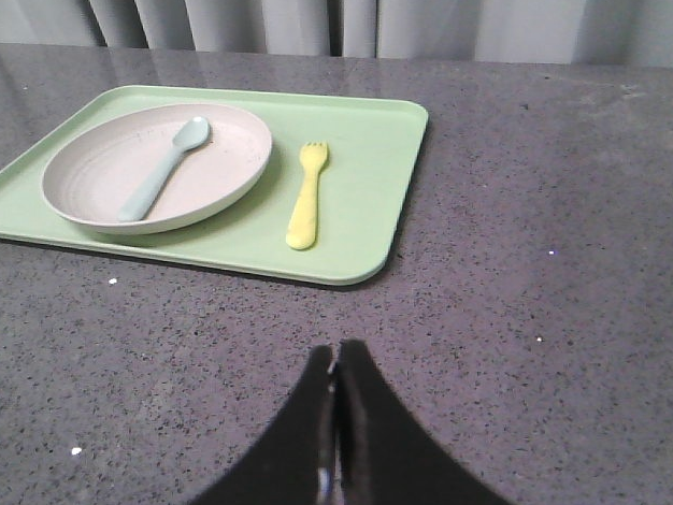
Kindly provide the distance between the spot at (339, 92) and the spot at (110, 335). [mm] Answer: approx 375 mm
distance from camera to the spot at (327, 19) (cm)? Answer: Depth: 67.9 cm.
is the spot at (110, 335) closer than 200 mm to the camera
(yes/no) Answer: No.
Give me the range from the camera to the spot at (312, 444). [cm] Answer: Close to 7.6 cm.
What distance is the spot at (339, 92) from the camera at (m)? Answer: Approximately 0.601 m.
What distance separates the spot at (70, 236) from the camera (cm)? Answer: The spot at (70, 236) sits about 43.0 cm away.
